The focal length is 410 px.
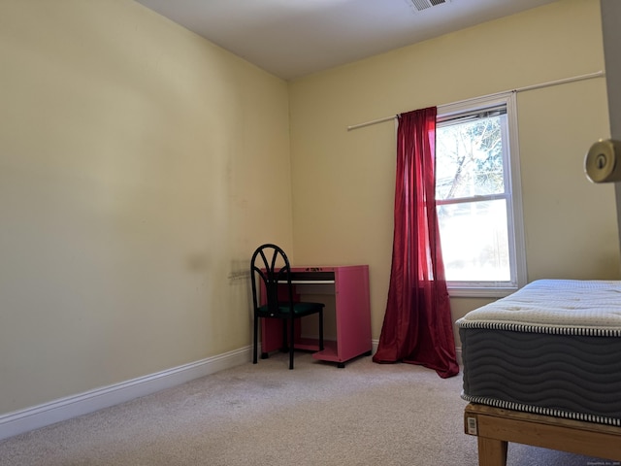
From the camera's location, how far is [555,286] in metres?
2.10

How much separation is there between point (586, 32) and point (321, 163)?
223 cm

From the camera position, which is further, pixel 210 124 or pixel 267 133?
pixel 267 133

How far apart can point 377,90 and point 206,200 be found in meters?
1.79

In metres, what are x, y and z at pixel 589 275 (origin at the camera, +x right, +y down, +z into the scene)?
(1.86, 0.28, 2.76)

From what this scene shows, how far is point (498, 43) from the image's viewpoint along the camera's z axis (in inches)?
123

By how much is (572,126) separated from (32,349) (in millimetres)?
3600

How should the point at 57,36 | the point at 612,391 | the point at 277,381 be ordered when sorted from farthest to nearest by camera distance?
the point at 277,381 > the point at 57,36 > the point at 612,391

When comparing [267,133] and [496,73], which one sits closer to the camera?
[496,73]

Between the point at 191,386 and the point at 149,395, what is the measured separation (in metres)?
0.27

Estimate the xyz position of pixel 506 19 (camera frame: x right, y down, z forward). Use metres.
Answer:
(1.47, -1.60, 3.10)

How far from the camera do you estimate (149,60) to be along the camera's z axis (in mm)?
2885

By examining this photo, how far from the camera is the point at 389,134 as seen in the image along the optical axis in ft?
11.8

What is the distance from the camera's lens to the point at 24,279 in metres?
2.17

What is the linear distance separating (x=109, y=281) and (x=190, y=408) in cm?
91

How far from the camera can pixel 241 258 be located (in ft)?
11.5

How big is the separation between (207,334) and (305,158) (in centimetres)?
191

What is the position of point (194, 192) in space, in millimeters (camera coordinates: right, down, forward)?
(-882, -306, 3146)

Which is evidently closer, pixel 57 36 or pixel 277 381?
pixel 57 36

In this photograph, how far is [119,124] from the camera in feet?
8.76

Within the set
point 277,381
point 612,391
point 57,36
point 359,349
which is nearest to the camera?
point 612,391

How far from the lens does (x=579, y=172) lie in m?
2.81

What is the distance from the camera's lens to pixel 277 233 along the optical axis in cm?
394
